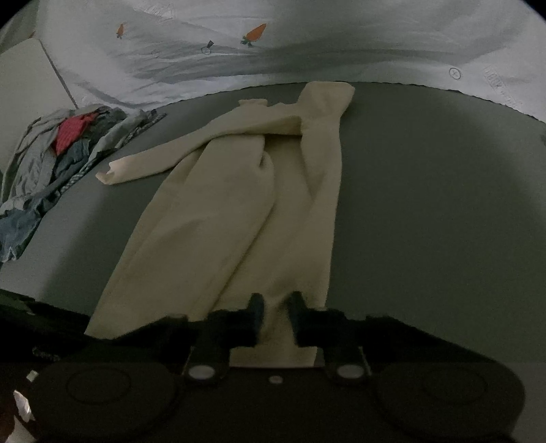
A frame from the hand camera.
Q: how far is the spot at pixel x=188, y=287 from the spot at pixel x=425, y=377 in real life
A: roughly 15.4 cm
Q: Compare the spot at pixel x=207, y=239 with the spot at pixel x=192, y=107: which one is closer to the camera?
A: the spot at pixel x=207, y=239
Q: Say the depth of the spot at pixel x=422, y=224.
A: roughly 19.8 cm
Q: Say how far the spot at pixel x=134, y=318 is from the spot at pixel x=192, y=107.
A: roughly 56.0 cm
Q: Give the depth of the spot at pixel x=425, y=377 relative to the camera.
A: roughly 4.7 cm
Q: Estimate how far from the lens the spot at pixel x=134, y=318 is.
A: roughly 15.9 cm
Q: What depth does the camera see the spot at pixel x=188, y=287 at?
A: roughly 16.7 cm
